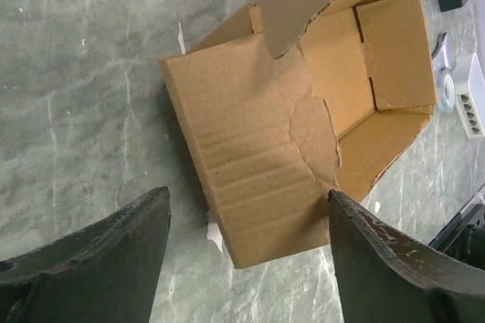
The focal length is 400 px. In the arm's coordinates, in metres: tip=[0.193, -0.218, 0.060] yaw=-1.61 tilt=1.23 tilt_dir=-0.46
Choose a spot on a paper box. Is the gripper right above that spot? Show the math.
Paper box: pixel (262, 111)
Spot straight below the gripper: (248, 196)
Error right in the image ≈ -0.004 m
Error up in the image ≈ 0.030 m
Image right, in the arm's axes = (cos(yaw), sin(yaw)) = (cos(-1.61), sin(-1.61)) = (-0.039, -0.999)
Image up, in the arm's axes = (-sin(yaw), cos(yaw)) = (0.999, -0.039)
Move = error right × image right + error up × image up = -0.004 × (-0.039, -0.999) + 0.030 × (0.999, -0.039) = (0.030, 0.003) m
New position = tip + move = (0.193, -0.218) + (0.030, 0.003) = (0.223, -0.215) m
Length of the move = √(0.030² + 0.003²) = 0.030 m
Lined up (within 0.02 m)? 0.030 ≥ 0.02, so no
